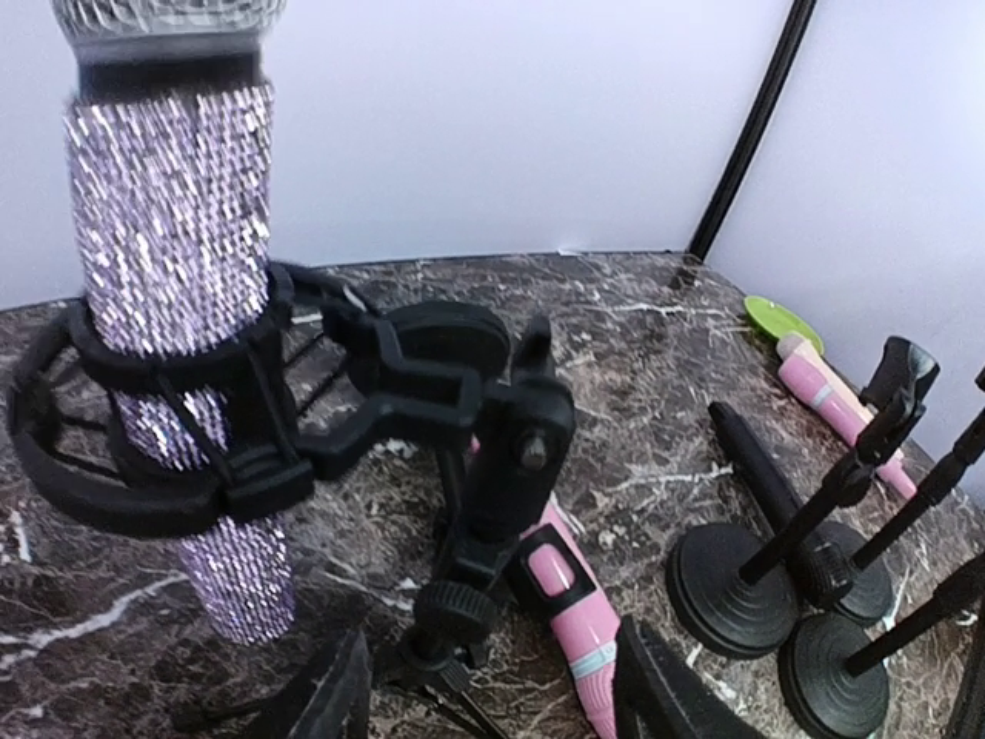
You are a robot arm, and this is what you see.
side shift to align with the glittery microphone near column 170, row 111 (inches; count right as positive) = -2.0
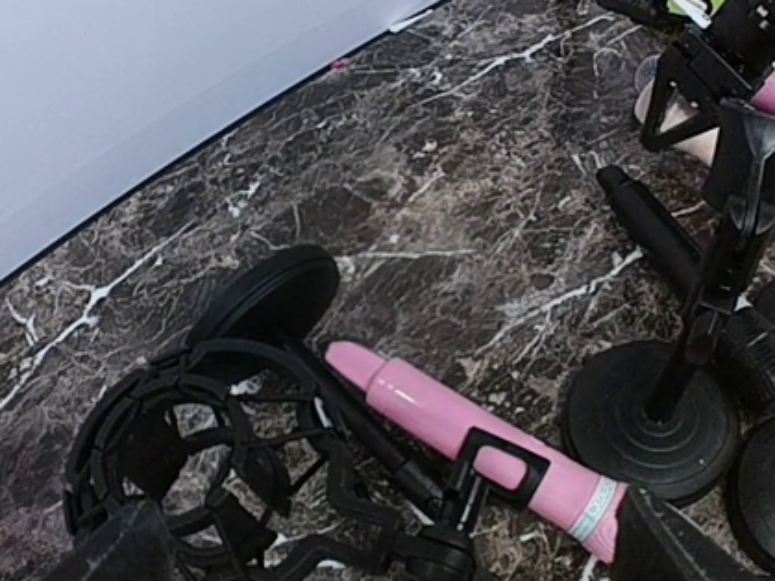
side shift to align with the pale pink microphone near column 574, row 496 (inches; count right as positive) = 3.8
